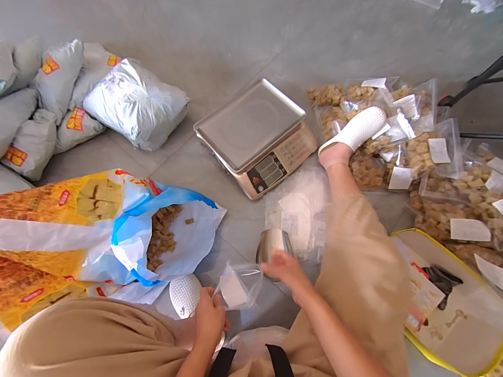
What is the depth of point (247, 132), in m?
0.73
